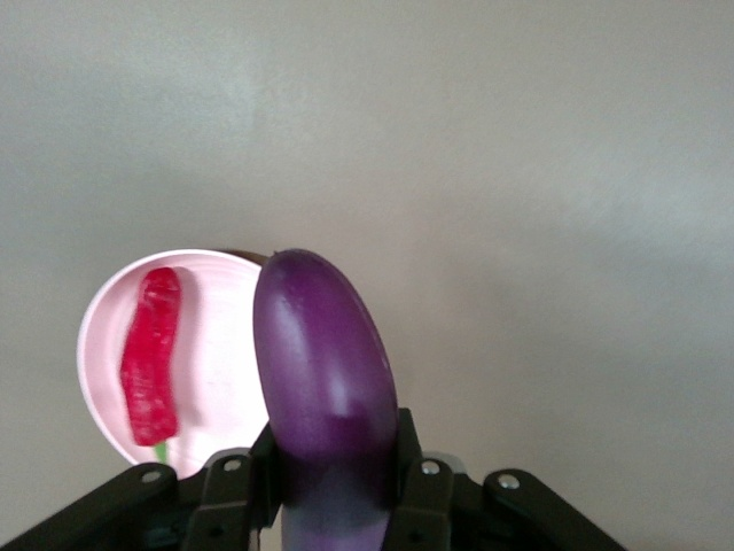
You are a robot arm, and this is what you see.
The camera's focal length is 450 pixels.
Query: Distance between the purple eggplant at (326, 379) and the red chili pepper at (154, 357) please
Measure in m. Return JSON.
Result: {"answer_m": 0.250}
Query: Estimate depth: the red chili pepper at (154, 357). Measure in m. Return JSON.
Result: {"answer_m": 0.314}
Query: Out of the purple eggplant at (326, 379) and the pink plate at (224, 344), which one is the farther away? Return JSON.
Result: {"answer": "pink plate"}
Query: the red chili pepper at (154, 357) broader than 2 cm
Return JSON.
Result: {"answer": true}
